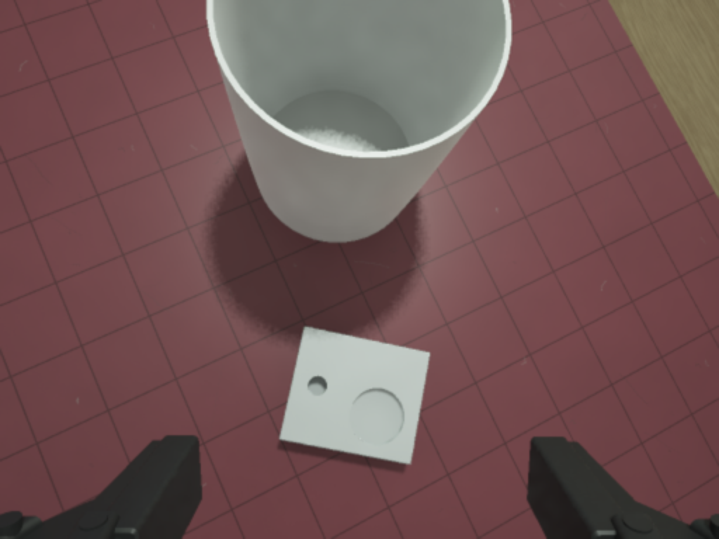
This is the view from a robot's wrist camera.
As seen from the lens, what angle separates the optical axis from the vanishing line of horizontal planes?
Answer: about 79°
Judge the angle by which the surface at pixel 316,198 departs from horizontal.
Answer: about 89°
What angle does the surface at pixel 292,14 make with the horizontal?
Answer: about 89°
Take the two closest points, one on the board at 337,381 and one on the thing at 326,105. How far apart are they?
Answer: about 48 millimeters
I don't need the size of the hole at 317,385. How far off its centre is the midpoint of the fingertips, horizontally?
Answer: about 13 millimeters
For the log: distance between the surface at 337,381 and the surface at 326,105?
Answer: about 154 millimeters
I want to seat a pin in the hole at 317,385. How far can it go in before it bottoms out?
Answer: about 10 millimeters
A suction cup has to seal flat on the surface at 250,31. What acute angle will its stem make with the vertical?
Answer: about 89°
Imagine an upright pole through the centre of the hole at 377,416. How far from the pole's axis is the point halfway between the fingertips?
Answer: about 23 millimeters
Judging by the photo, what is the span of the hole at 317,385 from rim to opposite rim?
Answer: about 10 millimeters
